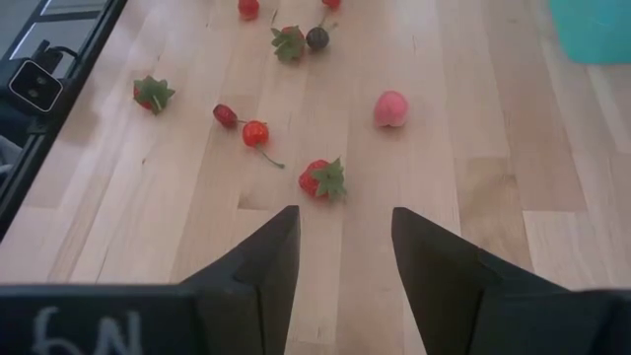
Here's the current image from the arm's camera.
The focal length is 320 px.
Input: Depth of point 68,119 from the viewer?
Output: 0.363 m.
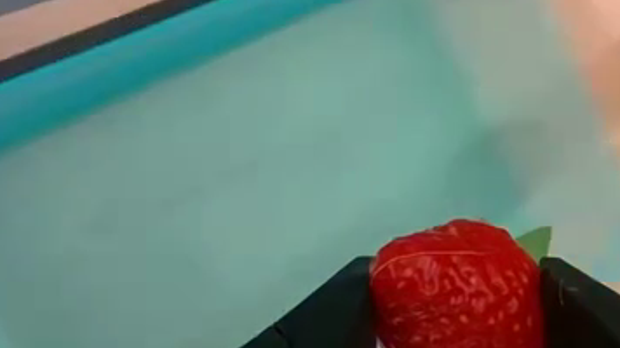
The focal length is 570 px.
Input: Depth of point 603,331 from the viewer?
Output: 0.068 m.
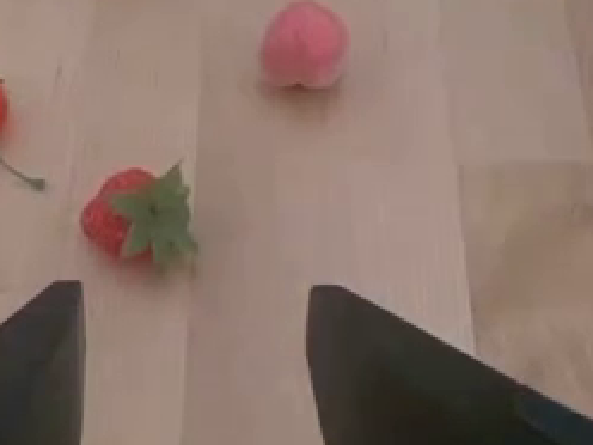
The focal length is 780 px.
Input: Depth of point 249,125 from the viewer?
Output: 0.299 m.
